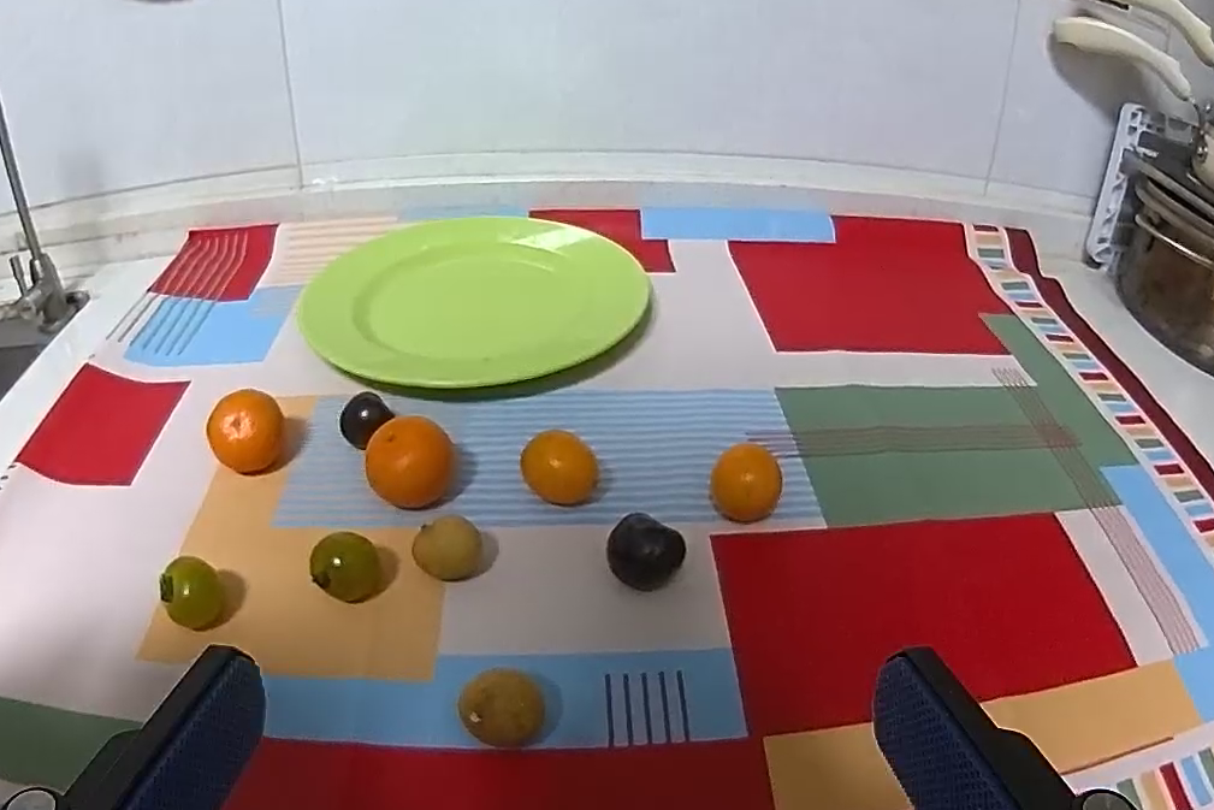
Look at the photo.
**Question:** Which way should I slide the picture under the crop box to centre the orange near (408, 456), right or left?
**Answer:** Right

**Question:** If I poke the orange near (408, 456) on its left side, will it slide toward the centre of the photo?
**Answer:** Yes

